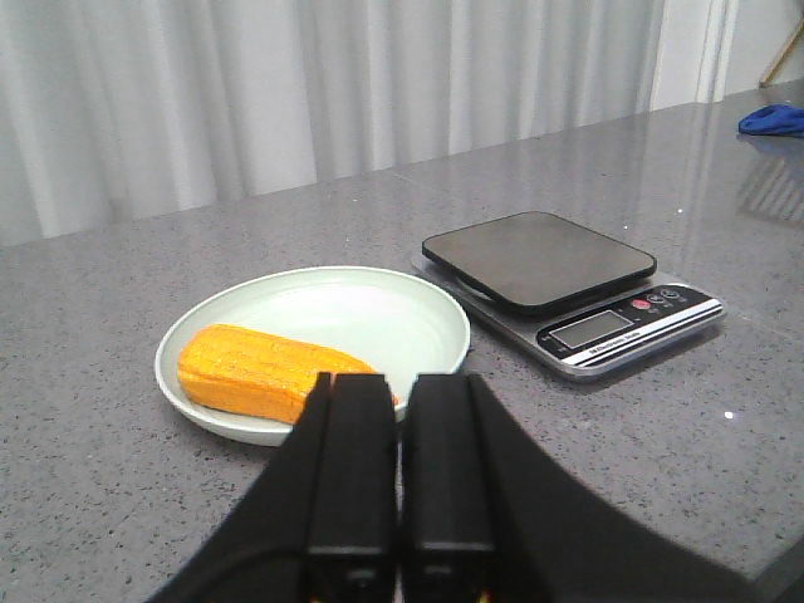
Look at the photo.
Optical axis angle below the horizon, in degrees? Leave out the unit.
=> 28
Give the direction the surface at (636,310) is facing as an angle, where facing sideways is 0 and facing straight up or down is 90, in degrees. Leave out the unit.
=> 87
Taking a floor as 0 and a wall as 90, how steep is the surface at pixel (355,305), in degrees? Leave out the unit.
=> 20
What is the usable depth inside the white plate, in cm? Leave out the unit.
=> 2.4
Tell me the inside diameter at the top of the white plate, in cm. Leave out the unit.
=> 19.1
